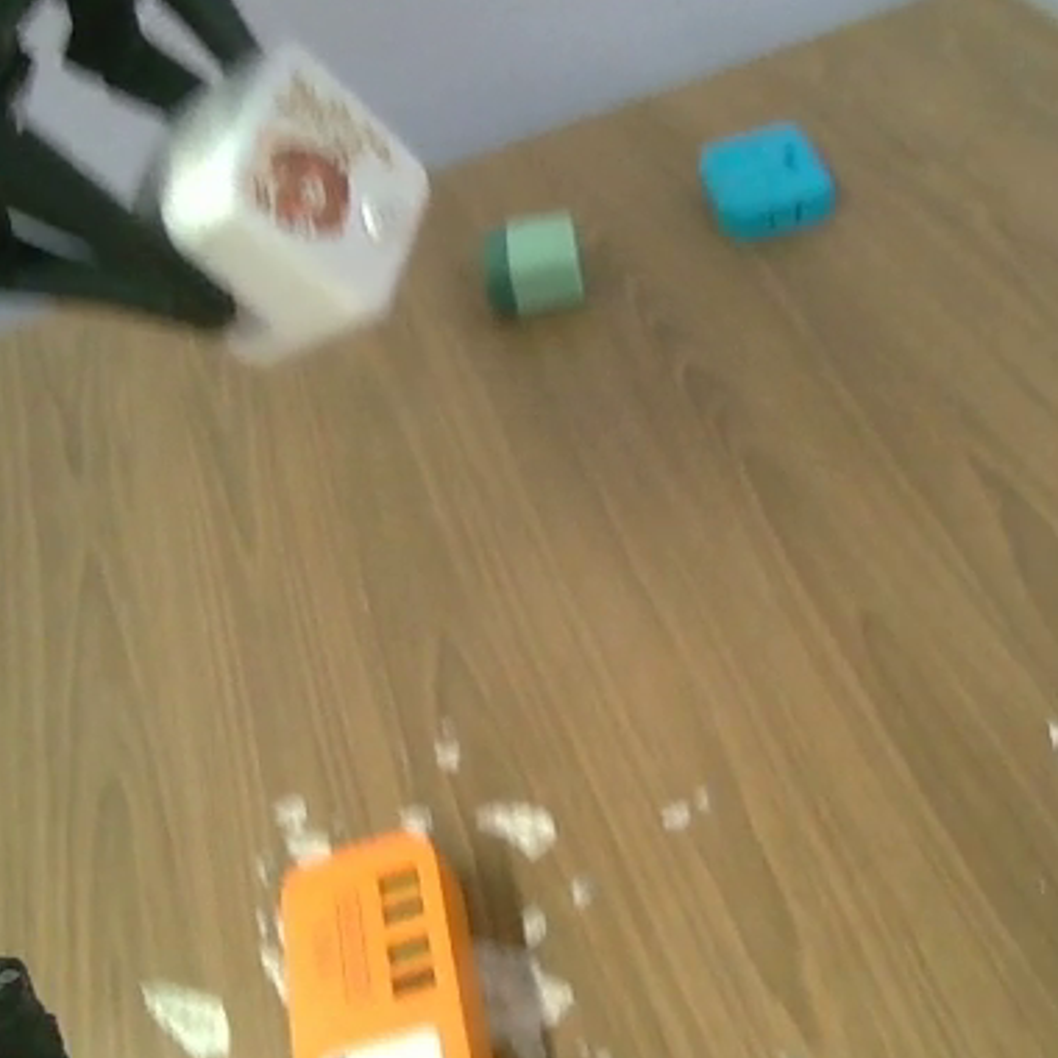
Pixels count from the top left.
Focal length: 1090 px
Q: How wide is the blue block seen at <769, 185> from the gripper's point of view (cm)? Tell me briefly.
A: Roughly 5.7 centimeters.
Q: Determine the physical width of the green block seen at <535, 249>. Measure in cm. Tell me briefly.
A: About 4.4 centimeters, judging by the image.
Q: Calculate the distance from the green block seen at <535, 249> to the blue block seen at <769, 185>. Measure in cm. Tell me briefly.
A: Around 11.9 centimeters.
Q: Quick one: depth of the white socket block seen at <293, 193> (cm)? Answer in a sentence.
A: I'd say 27.3 centimeters.
